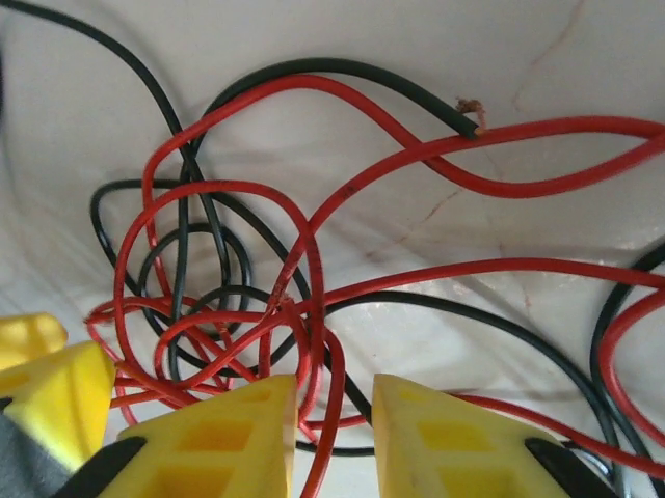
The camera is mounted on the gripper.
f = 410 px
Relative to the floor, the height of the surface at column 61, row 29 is zero centimetres.
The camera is ten centimetres above the floor.
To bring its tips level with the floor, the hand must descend four centimetres.
